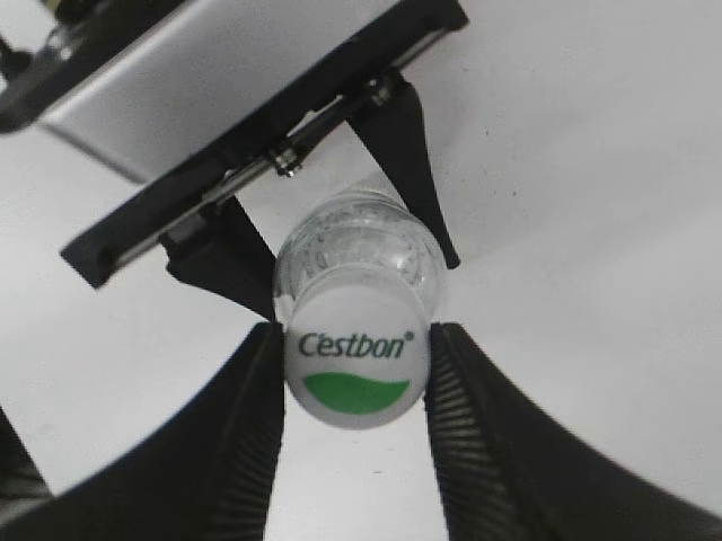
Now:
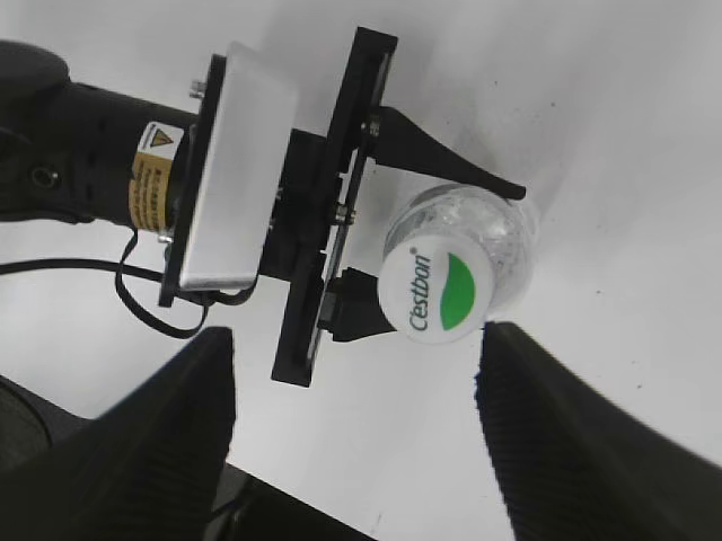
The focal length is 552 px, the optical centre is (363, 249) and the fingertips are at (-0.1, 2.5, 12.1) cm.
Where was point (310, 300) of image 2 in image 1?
[173, 210]
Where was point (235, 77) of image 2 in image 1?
out of view
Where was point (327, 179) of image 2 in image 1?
[295, 109]
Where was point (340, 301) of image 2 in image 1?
[208, 237]
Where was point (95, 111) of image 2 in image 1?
out of view
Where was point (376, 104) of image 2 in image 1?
[396, 69]
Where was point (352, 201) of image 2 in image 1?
[304, 152]
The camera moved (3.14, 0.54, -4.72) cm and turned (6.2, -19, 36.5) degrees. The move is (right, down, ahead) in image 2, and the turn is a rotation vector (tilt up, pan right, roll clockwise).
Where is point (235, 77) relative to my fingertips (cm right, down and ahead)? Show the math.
Same point in image 1: out of view, so can't triangulate
Depth: about 15.0 cm
Right of the camera = (x - centre x) * depth / focal length = (235 - 363) * 15.0 / 552 = -3.5 cm
Down from the camera = (y - centre y) * depth / focal length = (77 - 249) * 15.0 / 552 = -4.7 cm
From the fingertips = (right, down, depth) - fingertips = (-3.5, -4.7, 15.0) - (-0.1, 2.5, 12.1) = (-3.4, -7.2, 2.9) cm
Between the fingers? no
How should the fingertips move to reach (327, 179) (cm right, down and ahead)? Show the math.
Same point in image 1: (295, 109)
Lens distortion: small
Corrected for the turn = (295, 109) rotated by (-6.2, 19, -36.5) degrees = (417, 178)
Shift in x = 417 - 327 = 90 px
Pixels from centre = 417 - 363 = 54 px
Depth = (focal length * move right - pixels from centre * move ahead) / shift = (552 * 3.14 - 54 * (-4.72)) / 90 = (1733.28 - (-254.88)) / 90 = 1988.16 / 90 = 22.1 cm
Right of the camera = (x - centre x) * depth / focal length = (327 - 363) * 22.1 / 552 = -1.4 cm
Down from the camera = (y - centre y) * depth / focal length = (179 - 249) * 22.1 / 552 = -2.8 cm
From the fingertips = (right, down, depth) - fingertips = (-1.4, -2.8, 22.1) - (-0.1, 2.5, 12.1) = (-1.3, -5.3, 10.0) cm
Between the fingers? no
